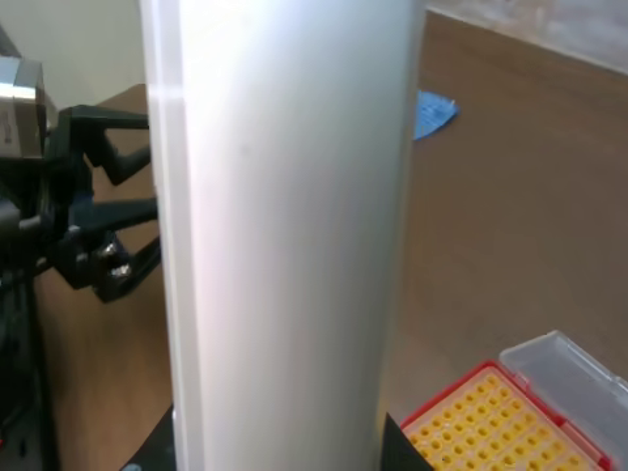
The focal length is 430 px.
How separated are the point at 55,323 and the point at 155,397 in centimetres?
17.0

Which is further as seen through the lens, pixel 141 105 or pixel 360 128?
pixel 141 105

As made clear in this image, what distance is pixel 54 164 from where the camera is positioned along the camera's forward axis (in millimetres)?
255

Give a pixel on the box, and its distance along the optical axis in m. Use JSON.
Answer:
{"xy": [484, 419], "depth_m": 0.271}

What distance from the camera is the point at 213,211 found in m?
0.05

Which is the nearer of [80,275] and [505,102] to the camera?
[80,275]

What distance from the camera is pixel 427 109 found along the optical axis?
0.56m

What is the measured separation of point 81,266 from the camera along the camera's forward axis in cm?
24.7

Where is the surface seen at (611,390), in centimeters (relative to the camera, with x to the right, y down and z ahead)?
(20.7, 10.9, 31.9)

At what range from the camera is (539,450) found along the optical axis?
0.836 ft

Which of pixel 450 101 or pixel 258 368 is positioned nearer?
pixel 258 368

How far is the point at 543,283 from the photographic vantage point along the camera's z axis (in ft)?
1.27

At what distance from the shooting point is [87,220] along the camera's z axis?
0.24 m

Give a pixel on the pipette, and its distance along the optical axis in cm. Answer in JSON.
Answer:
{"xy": [275, 236], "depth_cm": 4.7}

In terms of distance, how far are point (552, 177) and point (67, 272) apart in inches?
17.95

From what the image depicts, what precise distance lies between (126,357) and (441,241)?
329 millimetres

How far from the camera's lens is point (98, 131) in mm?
302

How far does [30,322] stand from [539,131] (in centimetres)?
59.5

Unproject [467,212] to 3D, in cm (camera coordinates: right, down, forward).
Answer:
(15.5, -2.3, 45.3)
